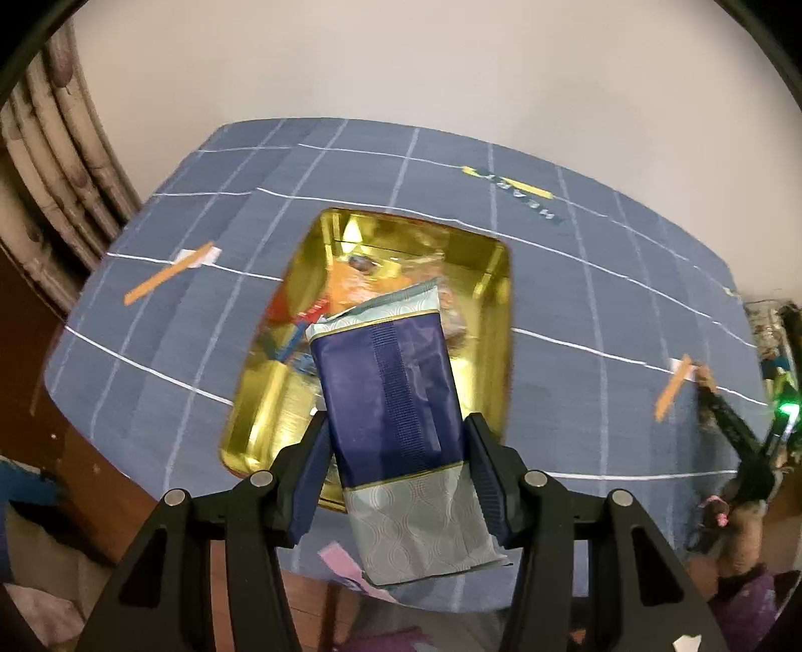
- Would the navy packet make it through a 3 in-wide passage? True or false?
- True.
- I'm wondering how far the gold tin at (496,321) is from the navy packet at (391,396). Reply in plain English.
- I'd say 6.8 in.
